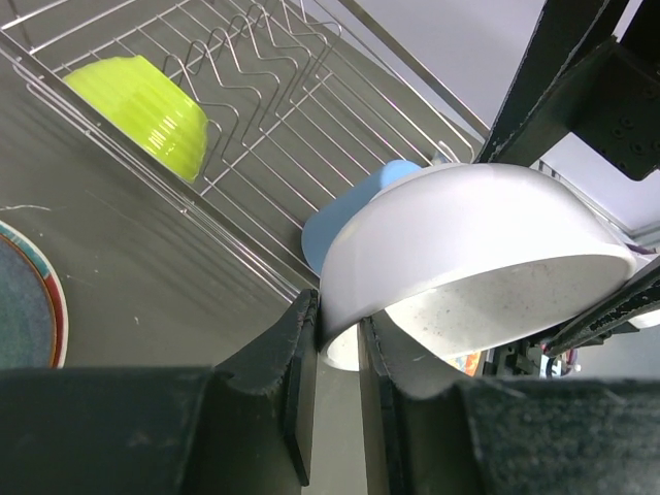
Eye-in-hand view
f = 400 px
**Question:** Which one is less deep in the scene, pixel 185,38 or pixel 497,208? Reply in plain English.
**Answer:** Pixel 497,208, I think.

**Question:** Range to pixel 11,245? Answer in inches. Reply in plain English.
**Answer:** Roughly 11.4 inches from the viewpoint.

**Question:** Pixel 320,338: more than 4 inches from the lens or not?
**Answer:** yes

